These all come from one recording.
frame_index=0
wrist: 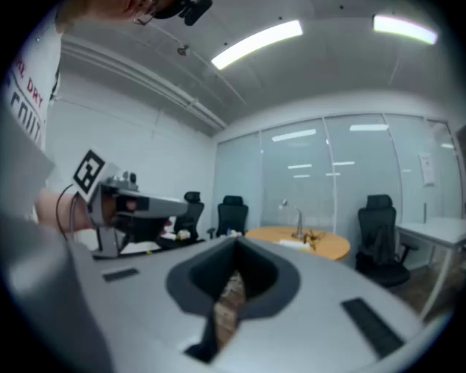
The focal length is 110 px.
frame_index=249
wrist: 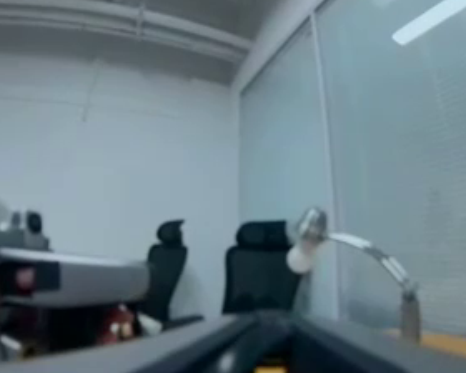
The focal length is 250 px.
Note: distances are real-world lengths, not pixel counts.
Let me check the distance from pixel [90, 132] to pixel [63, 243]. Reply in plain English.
The direct distance between pixel [90, 132] and pixel [63, 243] works out to 0.93 metres.

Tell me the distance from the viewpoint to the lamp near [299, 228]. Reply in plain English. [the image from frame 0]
The camera sees the lamp near [299, 228] at a depth of 0.96 metres.

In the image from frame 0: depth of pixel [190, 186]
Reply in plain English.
The distance from the camera to pixel [190, 186] is 2.13 metres.

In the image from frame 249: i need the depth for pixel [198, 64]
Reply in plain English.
Relative to the camera, pixel [198, 64] sits at a depth of 2.51 metres.

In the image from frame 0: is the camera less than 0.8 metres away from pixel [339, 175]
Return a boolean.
False

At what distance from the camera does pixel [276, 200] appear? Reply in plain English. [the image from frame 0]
Pixel [276, 200] is at a depth of 1.61 metres.

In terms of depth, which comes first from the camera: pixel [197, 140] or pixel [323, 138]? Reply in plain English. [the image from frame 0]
Measured from the camera, the closer of pixel [197, 140] and pixel [323, 138] is pixel [323, 138].

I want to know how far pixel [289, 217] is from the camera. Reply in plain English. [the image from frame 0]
The camera sees pixel [289, 217] at a depth of 1.47 metres.

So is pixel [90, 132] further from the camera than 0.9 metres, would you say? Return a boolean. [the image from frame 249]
True

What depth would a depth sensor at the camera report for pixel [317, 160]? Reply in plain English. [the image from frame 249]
The depth of pixel [317, 160] is 1.22 metres.

